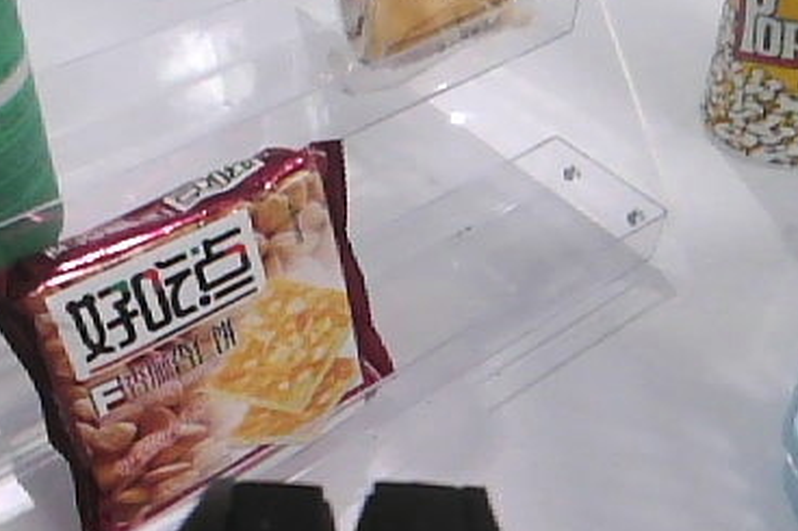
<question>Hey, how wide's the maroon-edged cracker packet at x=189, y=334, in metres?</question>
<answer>about 0.135m</answer>
